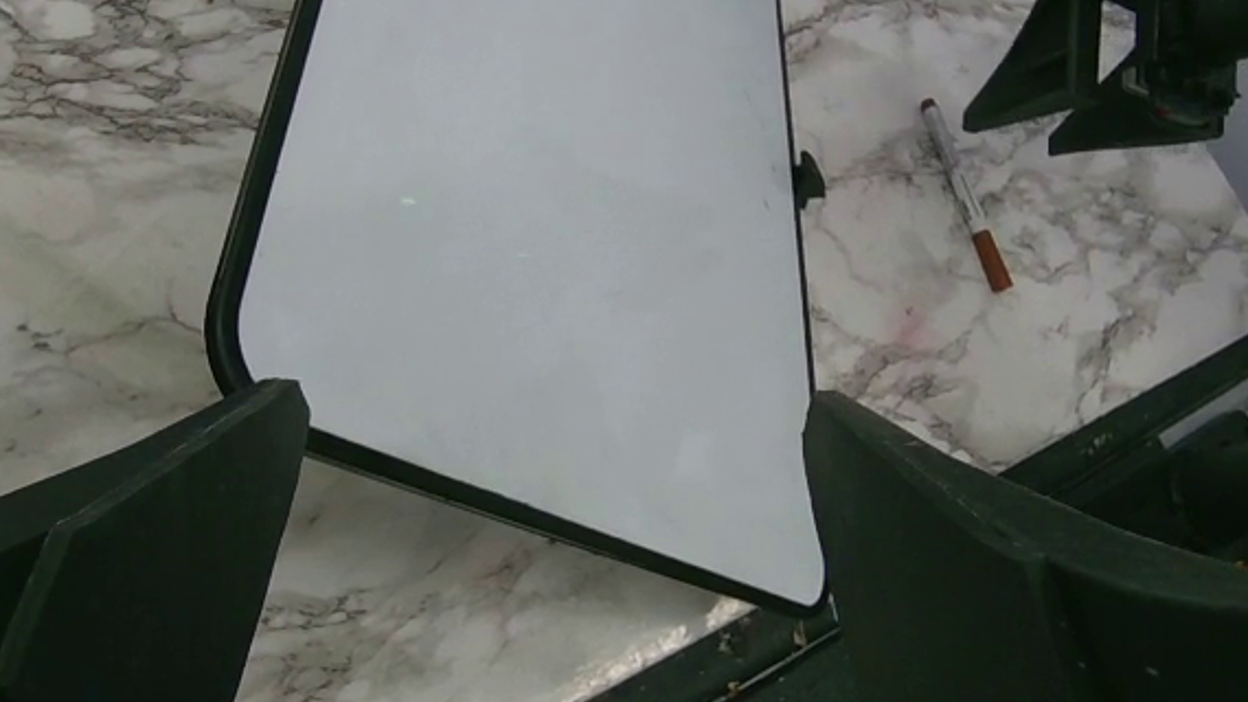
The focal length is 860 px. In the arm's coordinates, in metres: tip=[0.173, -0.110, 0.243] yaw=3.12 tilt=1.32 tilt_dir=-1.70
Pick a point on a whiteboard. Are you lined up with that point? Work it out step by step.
Whiteboard: at (514, 253)
Where the gripper would land if it went straight down: (437, 493)
Offset right in the picture ≈ 0.022 m
Offset up in the picture ≈ 0.077 m
Picture right, in the arm's axes = (cos(yaw), sin(yaw)) = (cos(3.12), sin(3.12)) = (-1.000, 0.022)
Picture up, in the arm's axes = (-sin(yaw), cos(yaw)) = (-0.022, -1.000)
Move = offset right × picture right + offset up × picture up = 0.022 × (-1.000, 0.022) + 0.077 × (-0.022, -1.000) = (-0.024, -0.077) m
Target = tip + move = (0.173, -0.110) + (-0.024, -0.077) = (0.149, -0.187) m
Length of the move = √((-0.024)² + (-0.077)²) = 0.081 m
Lined up (within 0.02 m)? 0.081 ≥ 0.02, so no
